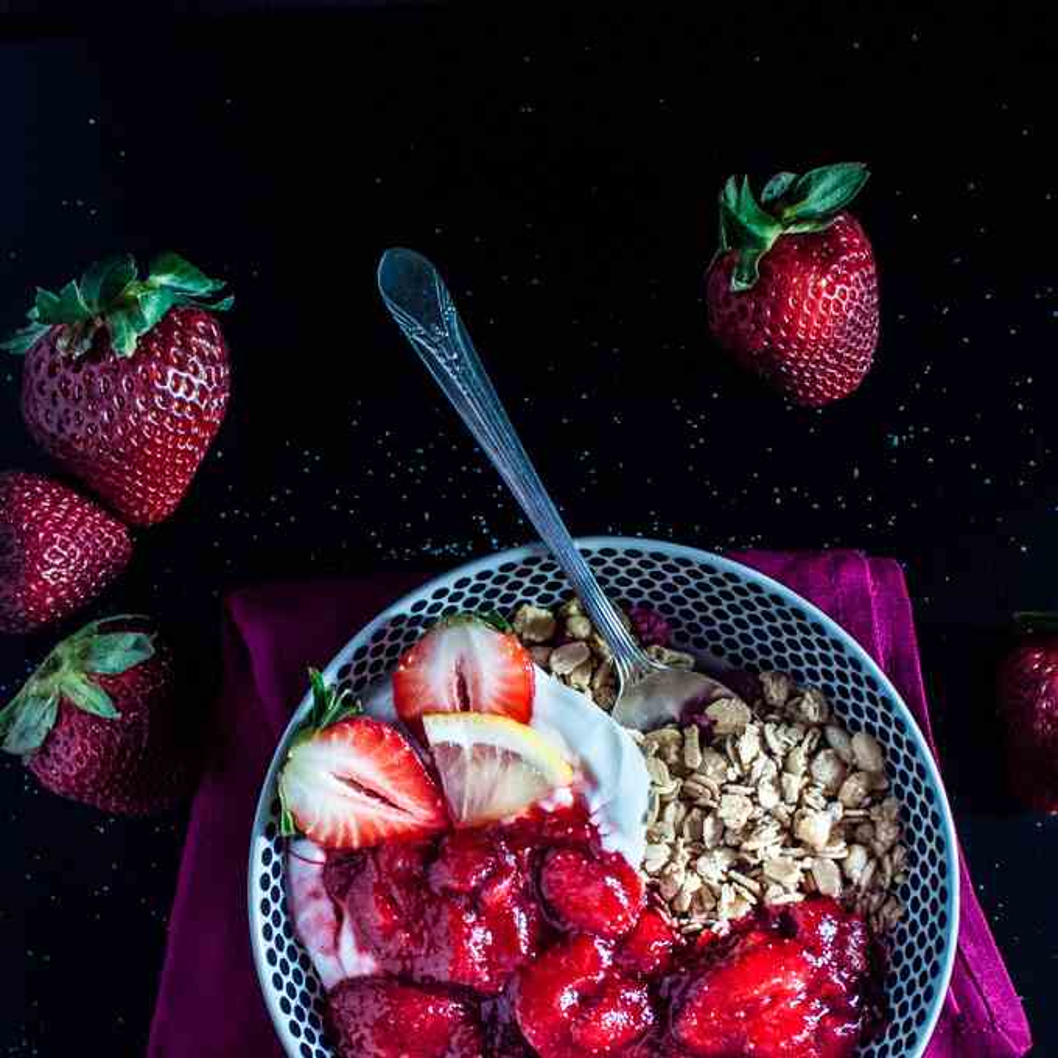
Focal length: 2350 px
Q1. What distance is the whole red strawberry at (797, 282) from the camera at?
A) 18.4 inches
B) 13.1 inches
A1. A

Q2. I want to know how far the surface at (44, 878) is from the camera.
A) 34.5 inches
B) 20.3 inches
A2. B

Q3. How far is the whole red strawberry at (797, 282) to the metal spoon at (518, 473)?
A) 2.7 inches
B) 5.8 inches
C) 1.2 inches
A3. A

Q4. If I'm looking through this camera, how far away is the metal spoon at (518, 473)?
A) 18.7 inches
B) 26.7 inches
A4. A

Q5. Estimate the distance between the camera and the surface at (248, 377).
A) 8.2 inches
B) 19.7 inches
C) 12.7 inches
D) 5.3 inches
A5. B

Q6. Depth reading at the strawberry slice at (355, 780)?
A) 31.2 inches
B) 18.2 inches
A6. B

